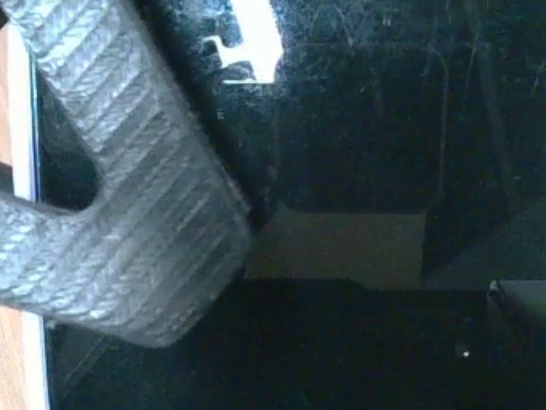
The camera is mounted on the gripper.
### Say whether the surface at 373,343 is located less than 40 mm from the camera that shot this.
no

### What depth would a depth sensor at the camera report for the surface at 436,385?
79 mm

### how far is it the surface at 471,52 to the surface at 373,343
38 mm

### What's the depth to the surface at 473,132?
76 mm

